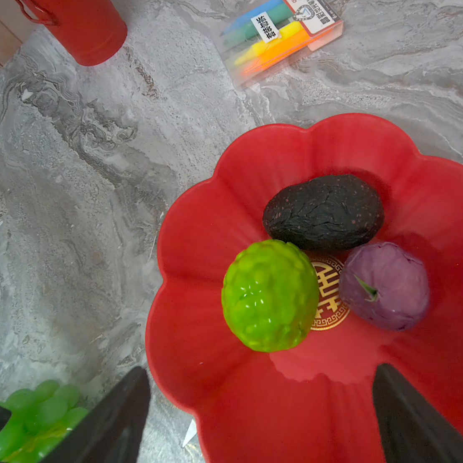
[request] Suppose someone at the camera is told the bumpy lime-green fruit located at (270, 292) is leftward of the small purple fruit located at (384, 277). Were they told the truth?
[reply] Yes
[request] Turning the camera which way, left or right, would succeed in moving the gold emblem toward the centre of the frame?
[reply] Right
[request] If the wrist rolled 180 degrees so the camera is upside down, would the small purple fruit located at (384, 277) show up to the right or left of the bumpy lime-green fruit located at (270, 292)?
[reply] Left
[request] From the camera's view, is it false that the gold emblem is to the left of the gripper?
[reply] Yes
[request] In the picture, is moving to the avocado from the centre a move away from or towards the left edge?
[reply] Away from
